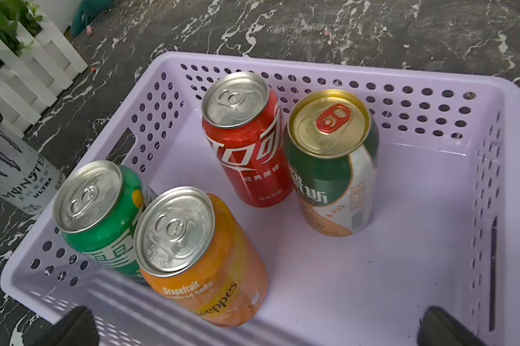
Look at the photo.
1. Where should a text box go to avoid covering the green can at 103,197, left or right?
right
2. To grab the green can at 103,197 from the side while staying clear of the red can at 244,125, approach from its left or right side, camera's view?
left
